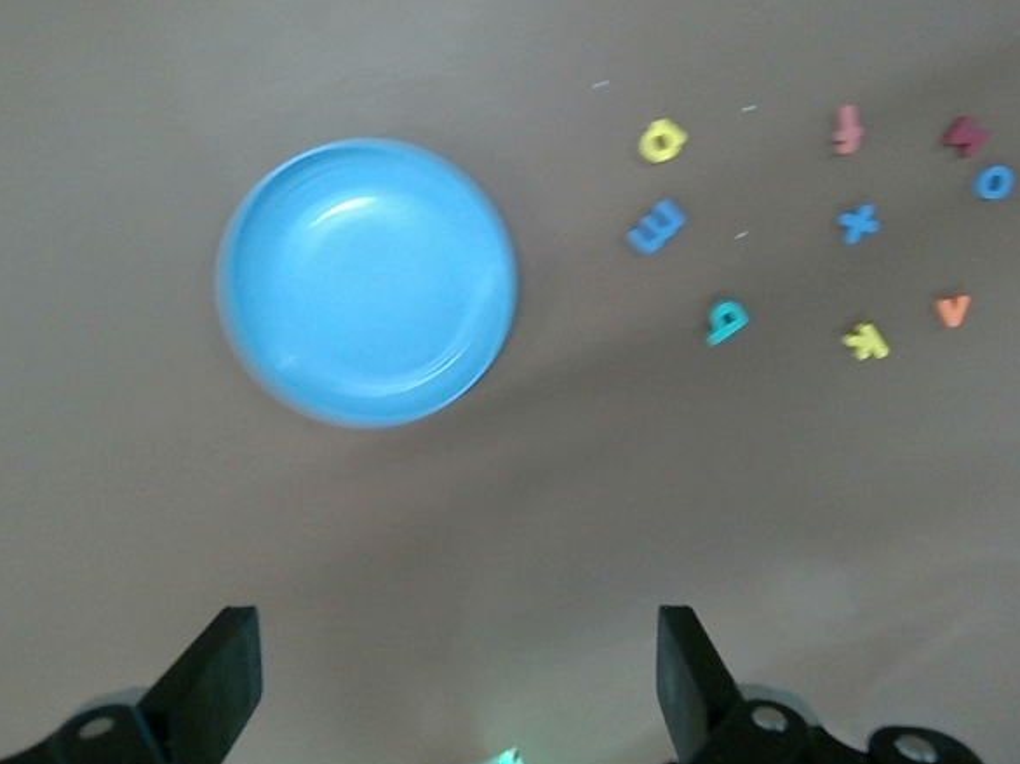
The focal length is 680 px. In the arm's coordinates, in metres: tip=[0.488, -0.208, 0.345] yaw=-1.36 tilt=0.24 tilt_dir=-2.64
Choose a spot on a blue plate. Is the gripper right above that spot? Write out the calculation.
Blue plate: at (368, 281)
Where the gripper would land: (453, 303)
Offset right in the image ≈ -0.059 m
Offset up in the image ≈ 0.019 m
Image right, in the arm's axes = (cos(yaw), sin(yaw)) = (cos(-1.36), sin(-1.36)) = (0.209, -0.978)
Image up, in the arm's axes = (-sin(yaw), cos(yaw)) = (0.978, 0.209)
Move = offset right · image right + offset up · image up = -0.059 · (0.209, -0.978) + 0.019 · (0.978, 0.209) = (0.006, 0.062) m
Target = tip + move = (0.488, -0.208) + (0.006, 0.062) = (0.494, -0.146) m
Distance to move = √(0.006² + 0.062²) = 0.062 m
Lined up (within 0.02 m)? 0.062 ≥ 0.02, so no
